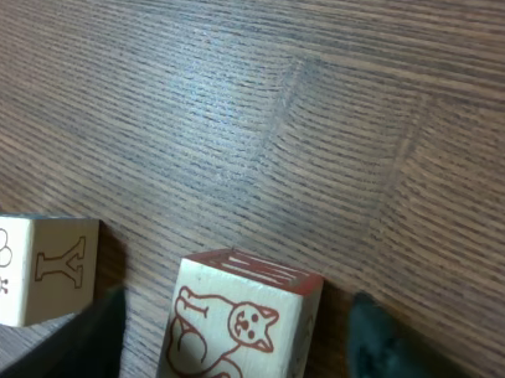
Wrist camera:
Input: In image pixel coordinates, with x growing rightward, does the bee-and-Y cube near <24, 267> have a larger x value than the red cat drawing near <241, 321>? Format: JSON
Output: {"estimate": "no"}
Input: Shifting the red cat drawing near <241, 321> which way, left or right in the camera view, would widen the horizontal gap between it and the bee-and-Y cube near <24, 267>? Format: JSON
Output: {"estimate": "right"}
